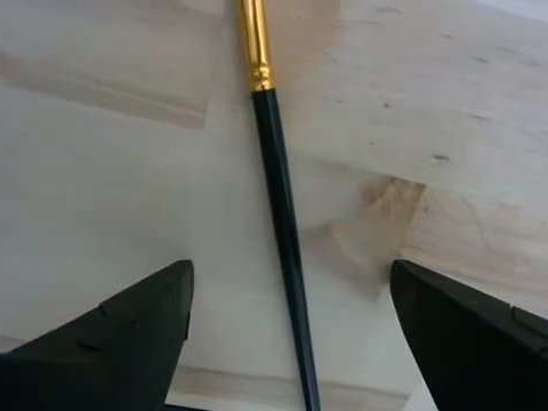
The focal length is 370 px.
closest to cam between pixel (466, 163) and pixel (176, 372)? Answer: Pixel (466, 163).
How far does pixel (230, 383) sit from the black-handled brush @ (280, 217)? If it isn't there, say "NOT_FOUND". Answer: Close to 0.068 m.
Can you tell how far pixel (426, 119) is from the camera? Answer: 0.097 m.
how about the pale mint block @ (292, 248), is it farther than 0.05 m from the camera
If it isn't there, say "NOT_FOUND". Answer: NOT_FOUND
